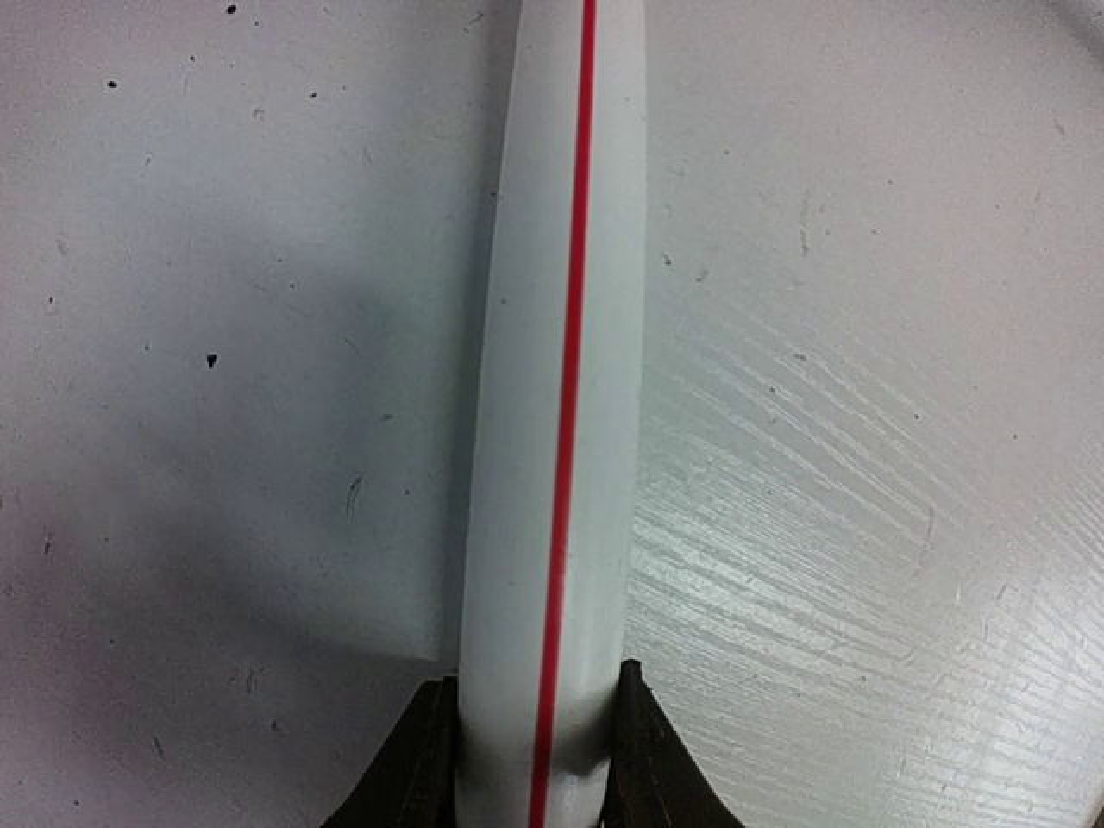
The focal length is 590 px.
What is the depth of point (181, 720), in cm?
9.0
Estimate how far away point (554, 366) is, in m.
0.099
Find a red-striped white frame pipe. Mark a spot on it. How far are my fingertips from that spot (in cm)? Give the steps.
Where the fingertips would meet: pixel (539, 700), depth ≈ 9.4 cm
Red-striped white frame pipe: pixel (545, 577), depth ≈ 9.2 cm
Ahead = object depth − fingertip depth = 9.2 − 9.4 = -0.2 cm
Right of the fingertips ≈ 0.1 cm
Down from the fingertips ≈ -2.4 cm
Total distance = √(ahead² + right² + down²) = √((-0.2)² + 0.1² + (-2.4)²) = 2.4 cm
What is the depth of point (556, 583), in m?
0.092
